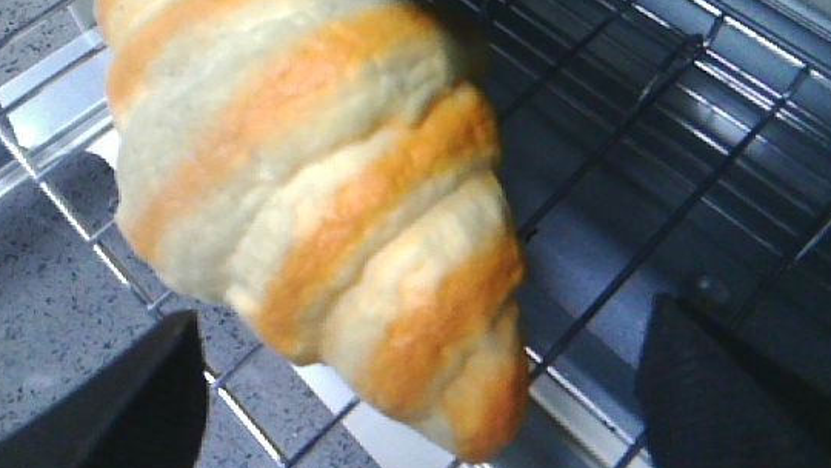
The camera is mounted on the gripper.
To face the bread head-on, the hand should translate 2.3 cm to the left and 2.1 cm up.
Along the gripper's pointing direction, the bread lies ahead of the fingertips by 3.4 cm.
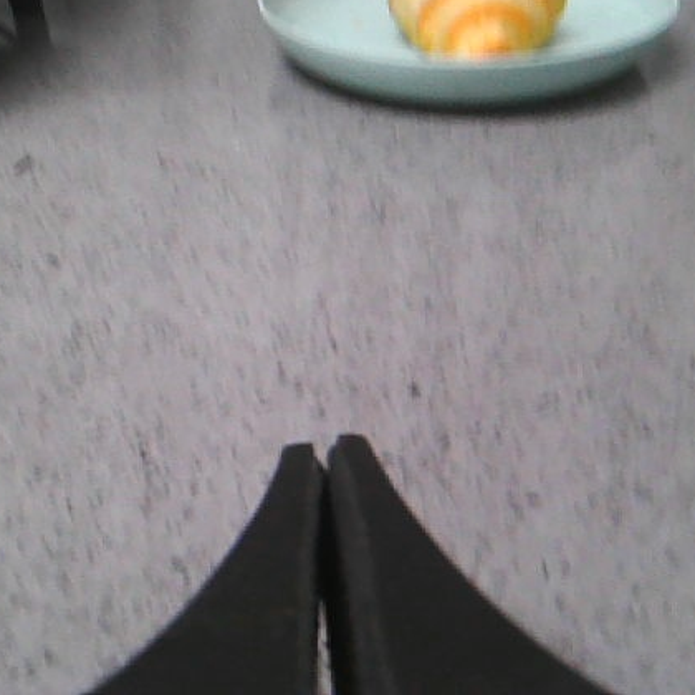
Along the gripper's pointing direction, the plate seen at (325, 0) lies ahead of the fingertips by 39.1 cm.
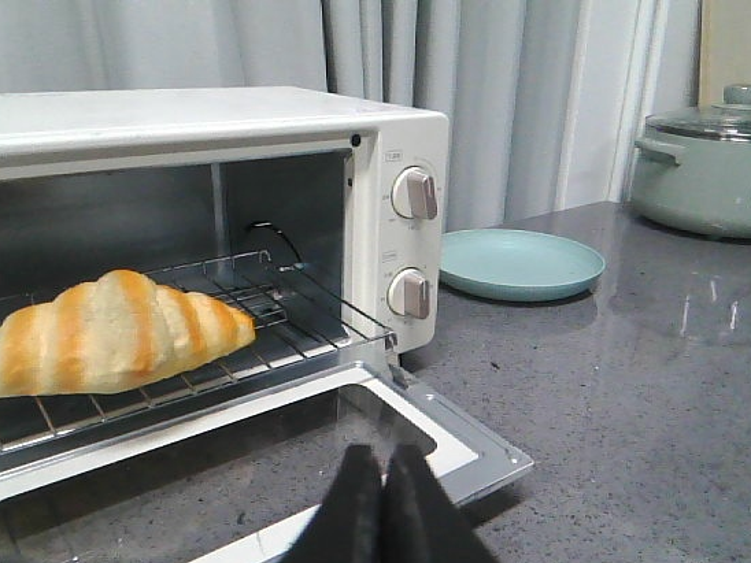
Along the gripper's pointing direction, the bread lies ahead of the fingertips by 20.9 cm.
